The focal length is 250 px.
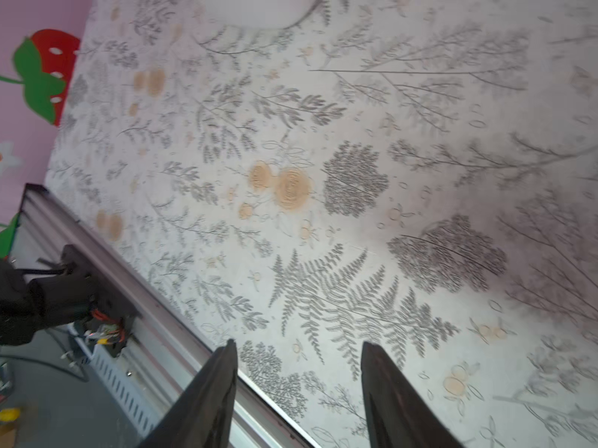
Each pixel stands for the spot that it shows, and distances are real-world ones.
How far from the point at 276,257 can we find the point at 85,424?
0.397 meters

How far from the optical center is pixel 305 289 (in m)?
0.237

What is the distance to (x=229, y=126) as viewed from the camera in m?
0.288

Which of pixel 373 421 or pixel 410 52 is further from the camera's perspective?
pixel 410 52

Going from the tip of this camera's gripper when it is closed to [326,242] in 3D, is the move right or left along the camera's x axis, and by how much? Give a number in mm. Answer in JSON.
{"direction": "right", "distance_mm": 25}

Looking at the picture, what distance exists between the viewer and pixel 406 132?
0.206 m

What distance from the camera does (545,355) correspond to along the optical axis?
16.5cm

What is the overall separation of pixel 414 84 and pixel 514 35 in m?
0.067

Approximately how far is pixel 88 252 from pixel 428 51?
51.0 cm

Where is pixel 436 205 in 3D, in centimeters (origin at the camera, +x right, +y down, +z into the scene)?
(10.6, -1.3, 19.5)

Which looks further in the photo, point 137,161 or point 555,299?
point 137,161

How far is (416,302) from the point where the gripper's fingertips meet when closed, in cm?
13.7

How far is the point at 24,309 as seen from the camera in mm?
285

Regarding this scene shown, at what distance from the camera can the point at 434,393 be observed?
0.189 metres

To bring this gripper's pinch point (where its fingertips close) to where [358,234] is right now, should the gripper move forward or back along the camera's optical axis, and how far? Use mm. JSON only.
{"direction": "forward", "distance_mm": 123}

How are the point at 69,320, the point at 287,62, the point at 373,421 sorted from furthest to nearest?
the point at 69,320
the point at 287,62
the point at 373,421

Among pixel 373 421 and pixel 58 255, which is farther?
pixel 58 255

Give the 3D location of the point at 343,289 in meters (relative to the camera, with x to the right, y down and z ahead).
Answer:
(0.039, 0.053, 0.222)

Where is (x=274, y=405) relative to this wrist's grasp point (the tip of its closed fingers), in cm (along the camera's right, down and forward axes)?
(-2.3, 11.5, 14.9)

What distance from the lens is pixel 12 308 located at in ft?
0.904

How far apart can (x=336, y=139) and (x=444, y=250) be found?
0.125 meters

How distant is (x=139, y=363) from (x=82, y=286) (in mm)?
131

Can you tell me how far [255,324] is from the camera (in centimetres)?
25.9

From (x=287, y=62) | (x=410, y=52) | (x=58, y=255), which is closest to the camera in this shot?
(x=410, y=52)

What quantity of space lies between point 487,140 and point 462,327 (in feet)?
0.418

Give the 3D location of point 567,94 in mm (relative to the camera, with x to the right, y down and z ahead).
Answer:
(176, -79, 165)

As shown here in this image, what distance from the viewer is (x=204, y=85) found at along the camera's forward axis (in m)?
0.308
